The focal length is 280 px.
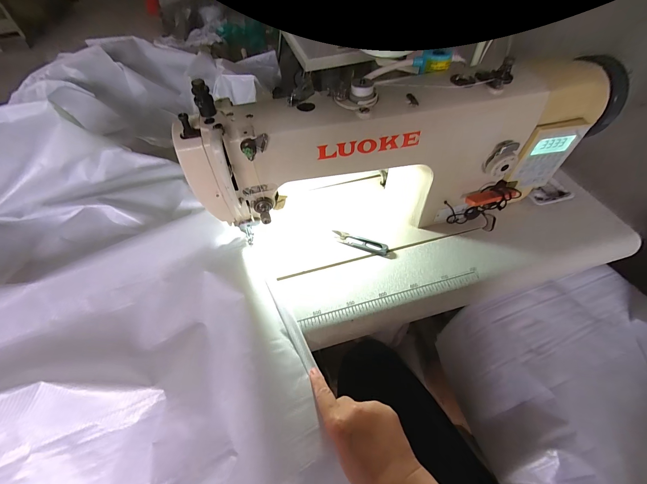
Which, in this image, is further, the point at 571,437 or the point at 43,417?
the point at 571,437

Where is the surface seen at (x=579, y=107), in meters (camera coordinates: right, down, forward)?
(0.381, -0.201, 0.422)

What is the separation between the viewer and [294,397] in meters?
0.339

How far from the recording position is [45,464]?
295mm

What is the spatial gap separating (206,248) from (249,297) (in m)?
0.121

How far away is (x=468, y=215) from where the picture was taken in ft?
1.640

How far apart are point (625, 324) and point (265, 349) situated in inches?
28.82

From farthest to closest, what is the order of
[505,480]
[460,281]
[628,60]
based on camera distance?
[628,60] → [505,480] → [460,281]

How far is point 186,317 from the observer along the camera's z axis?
1.263ft

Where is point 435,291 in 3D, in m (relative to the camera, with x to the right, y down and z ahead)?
(0.168, 0.075, 0.426)

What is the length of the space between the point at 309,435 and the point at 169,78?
1379mm

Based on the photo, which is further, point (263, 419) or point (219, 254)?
point (219, 254)

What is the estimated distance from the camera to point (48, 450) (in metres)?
0.296

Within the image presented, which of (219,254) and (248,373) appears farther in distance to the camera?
(219,254)

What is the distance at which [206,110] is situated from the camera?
0.312 m

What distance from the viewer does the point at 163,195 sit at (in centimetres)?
47.2

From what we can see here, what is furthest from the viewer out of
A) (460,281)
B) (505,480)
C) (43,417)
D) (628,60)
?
(628,60)

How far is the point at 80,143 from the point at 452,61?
1.915 feet

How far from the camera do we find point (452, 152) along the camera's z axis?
39.2 centimetres

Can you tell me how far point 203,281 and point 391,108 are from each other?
33.8 centimetres

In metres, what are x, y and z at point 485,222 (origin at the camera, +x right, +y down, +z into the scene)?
(0.288, -0.034, 0.503)

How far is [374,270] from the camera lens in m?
0.449

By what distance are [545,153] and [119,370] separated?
24.45 inches
